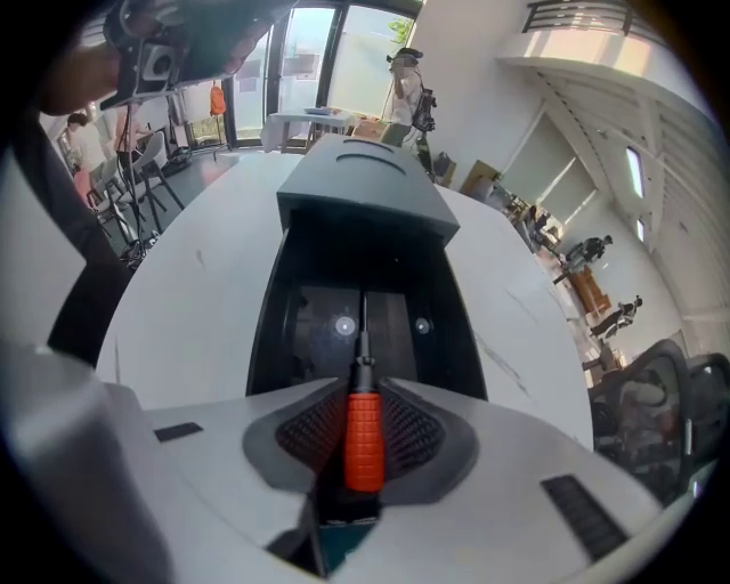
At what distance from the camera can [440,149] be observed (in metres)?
2.207

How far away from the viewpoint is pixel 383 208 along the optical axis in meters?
0.125

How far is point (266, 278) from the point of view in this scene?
0.484 ft

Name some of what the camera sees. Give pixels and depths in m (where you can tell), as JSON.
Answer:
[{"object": "container", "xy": [268, 332]}, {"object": "lid", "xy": [363, 188], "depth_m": 0.138}]

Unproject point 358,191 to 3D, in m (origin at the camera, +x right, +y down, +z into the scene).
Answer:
(-0.007, -0.087, 0.136)

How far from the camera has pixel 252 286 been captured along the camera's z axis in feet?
0.461

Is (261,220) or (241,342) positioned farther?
(261,220)

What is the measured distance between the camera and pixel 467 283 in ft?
0.681

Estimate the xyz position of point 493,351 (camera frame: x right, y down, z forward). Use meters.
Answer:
(0.143, 0.068, 0.161)

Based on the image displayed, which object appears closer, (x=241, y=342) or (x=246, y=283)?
(x=241, y=342)

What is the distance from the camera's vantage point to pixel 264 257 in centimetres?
15.9

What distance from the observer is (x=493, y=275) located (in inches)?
9.09

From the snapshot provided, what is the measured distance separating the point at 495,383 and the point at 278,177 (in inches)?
16.59

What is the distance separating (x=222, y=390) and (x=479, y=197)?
379.0cm

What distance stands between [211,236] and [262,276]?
0.100 m

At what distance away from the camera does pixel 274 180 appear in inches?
9.22

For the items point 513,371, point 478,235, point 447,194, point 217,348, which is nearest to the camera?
point 217,348

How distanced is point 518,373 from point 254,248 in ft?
1.094
